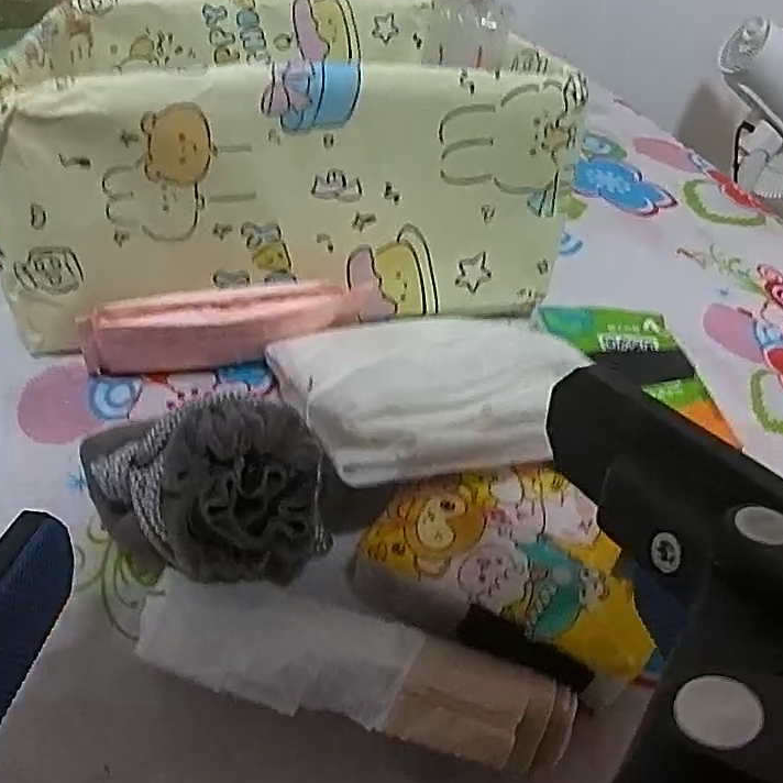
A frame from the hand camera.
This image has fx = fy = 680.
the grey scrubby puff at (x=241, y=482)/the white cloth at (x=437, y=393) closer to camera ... The grey scrubby puff
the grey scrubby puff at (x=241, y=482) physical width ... 3.3 centimeters
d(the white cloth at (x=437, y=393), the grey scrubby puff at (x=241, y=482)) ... 4.9 centimeters
